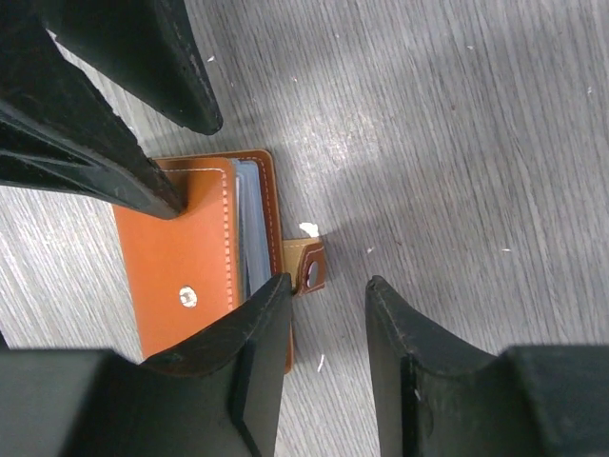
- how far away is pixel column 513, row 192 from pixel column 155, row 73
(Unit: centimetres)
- Approximately 13.8 cm
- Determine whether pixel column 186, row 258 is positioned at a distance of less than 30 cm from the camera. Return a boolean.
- True
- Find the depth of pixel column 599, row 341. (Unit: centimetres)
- Approximately 16.1 cm
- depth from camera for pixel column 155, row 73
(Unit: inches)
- Approximately 5.6 in
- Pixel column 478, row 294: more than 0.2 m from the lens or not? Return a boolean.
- False
